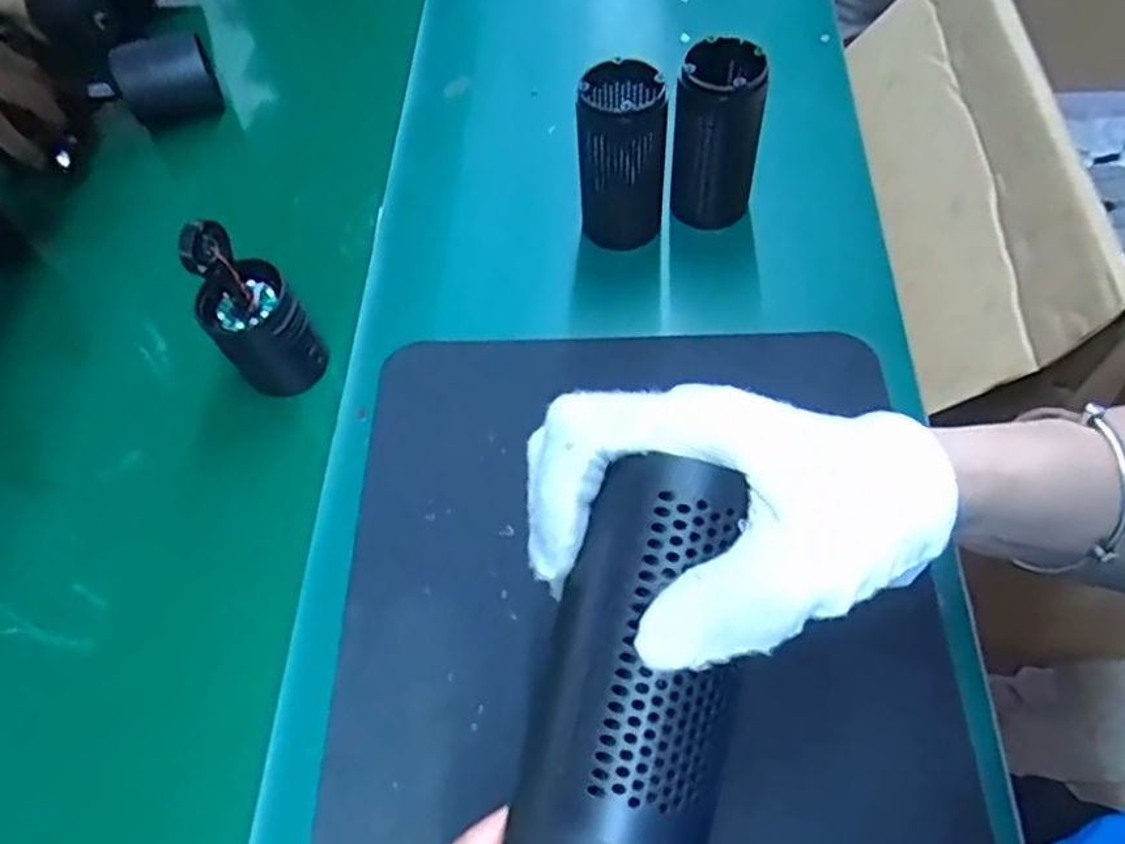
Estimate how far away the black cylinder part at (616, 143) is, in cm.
50.0
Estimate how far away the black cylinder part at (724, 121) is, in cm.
49.8
